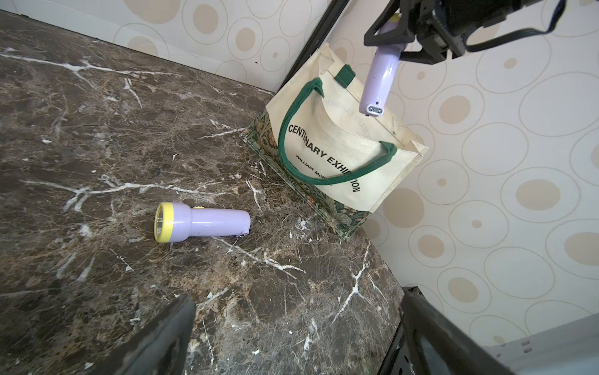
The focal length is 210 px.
Question: How far is it, along the gripper's heading, from the fingertips to the lilac flashlight near (381,74)?
[A] 0.440 m
[B] 0.752 m
[C] 0.257 m
[D] 0.150 m
Answer: C

Question: up or down, tool frame, gripper line to the lilac flashlight near (381,74), how far
[A] 0.087 m up
[B] 0.087 m down
Answer: A

Question: Estimate the left/right move needed to align the gripper with the lilac flashlight near (381,74).
[A] 0.115 m to the left
[B] 0.115 m to the right
Answer: B

